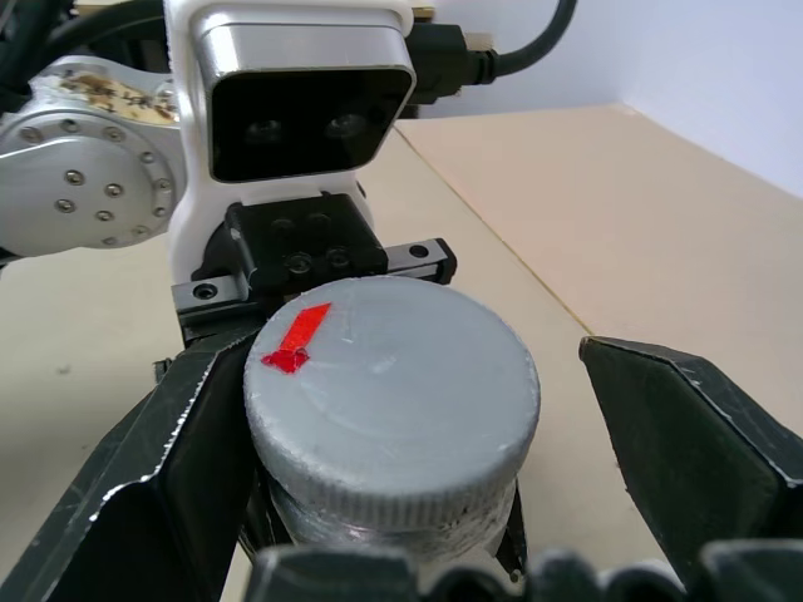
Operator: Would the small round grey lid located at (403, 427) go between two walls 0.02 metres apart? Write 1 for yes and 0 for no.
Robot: 0
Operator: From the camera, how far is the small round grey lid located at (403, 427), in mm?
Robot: The depth is 74 millimetres.
